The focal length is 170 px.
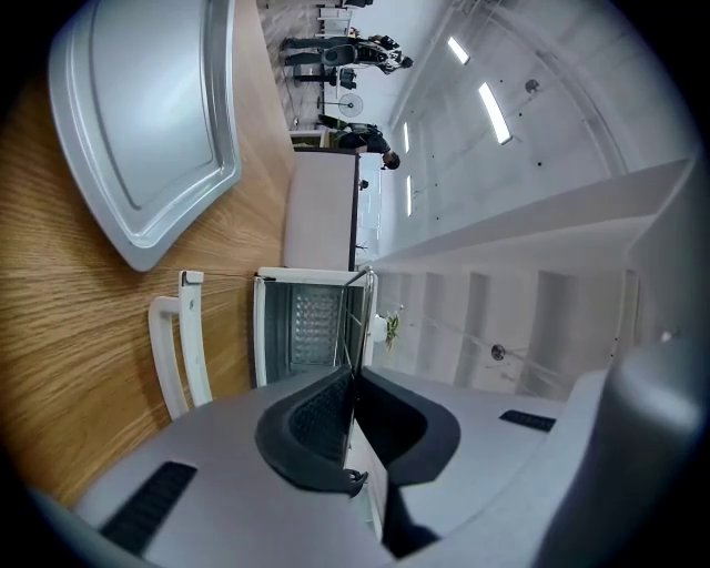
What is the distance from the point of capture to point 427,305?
4.307 m

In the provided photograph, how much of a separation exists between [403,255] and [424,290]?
2.090 meters

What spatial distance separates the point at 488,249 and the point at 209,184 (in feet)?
6.214

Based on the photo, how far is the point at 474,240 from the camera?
4.091ft

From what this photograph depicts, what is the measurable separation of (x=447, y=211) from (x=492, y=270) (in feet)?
6.287

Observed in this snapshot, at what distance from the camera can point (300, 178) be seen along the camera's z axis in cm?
53.2

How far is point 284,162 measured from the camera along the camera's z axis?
0.419m

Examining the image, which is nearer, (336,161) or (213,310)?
(213,310)

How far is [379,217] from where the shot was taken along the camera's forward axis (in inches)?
195.20

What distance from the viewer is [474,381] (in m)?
2.562

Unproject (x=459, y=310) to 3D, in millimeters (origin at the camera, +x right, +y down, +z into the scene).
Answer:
(2341, 530, 3165)

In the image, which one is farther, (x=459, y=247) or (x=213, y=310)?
(x=459, y=247)

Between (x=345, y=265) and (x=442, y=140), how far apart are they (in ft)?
17.424

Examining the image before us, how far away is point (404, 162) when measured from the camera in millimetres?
4255

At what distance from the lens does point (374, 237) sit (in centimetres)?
500.8

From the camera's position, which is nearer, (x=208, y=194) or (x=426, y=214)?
(x=208, y=194)

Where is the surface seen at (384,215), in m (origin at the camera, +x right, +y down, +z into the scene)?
(1.078, -2.157, 4.912)

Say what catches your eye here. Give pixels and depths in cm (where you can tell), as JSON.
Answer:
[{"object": "rack", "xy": [357, 316]}, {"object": "open oven", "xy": [308, 325], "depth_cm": 53.9}]
